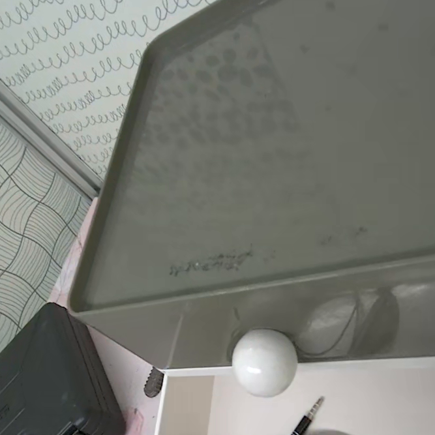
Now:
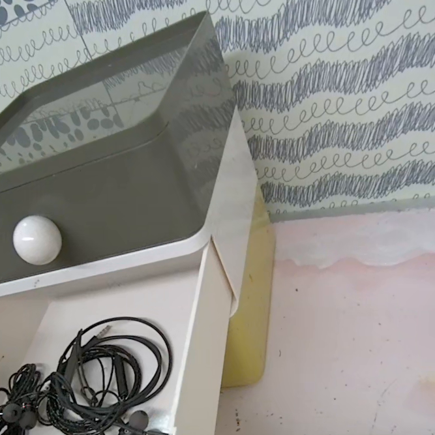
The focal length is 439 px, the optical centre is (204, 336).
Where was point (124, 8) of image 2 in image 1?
out of view
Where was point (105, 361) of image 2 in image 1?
out of view
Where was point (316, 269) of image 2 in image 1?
out of view
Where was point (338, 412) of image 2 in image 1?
out of view
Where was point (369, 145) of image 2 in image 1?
out of view
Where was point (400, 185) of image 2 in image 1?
out of view
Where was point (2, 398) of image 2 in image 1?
out of view
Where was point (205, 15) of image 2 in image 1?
out of view
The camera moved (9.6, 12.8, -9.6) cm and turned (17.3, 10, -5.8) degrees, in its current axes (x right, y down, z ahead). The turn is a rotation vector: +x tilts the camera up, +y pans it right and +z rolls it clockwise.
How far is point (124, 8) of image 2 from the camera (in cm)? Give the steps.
Same point in image 1: out of view, so can't triangulate
Estimated depth ≈ 45.1 cm
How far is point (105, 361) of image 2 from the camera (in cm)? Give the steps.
Same point in image 1: out of view, so can't triangulate
Estimated depth ≈ 33.3 cm
